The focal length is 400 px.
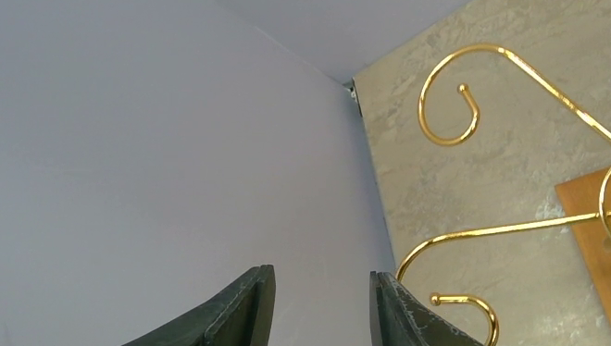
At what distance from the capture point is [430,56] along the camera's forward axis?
0.588 metres

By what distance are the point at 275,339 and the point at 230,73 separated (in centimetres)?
30.9

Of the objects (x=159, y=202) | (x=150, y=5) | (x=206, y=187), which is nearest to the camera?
(x=159, y=202)

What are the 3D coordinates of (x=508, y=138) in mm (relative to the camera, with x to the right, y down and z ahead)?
(256, -44, 481)

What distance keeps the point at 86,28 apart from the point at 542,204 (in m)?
0.502

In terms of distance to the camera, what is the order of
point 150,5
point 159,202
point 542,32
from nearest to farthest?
point 159,202
point 150,5
point 542,32

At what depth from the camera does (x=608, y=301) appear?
0.362 metres

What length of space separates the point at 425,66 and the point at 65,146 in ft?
1.564

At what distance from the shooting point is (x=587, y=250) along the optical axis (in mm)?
383

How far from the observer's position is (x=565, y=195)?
1.334 feet

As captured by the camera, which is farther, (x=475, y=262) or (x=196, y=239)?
(x=475, y=262)

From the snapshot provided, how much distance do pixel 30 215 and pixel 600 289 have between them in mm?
497

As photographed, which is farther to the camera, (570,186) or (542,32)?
(542,32)

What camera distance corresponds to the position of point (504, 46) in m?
0.513

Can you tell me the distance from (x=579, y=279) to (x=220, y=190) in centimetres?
39.1

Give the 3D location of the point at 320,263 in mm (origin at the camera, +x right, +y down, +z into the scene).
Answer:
(19, 108, 474)

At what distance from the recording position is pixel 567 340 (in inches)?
15.38

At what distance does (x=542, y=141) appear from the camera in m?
0.454

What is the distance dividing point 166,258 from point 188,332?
28.3 centimetres

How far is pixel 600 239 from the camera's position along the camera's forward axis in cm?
37.8

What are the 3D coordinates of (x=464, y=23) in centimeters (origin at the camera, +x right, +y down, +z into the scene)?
(23.0, -21.7, 56.2)

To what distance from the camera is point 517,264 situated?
44.0 centimetres

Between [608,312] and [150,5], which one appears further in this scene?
[150,5]
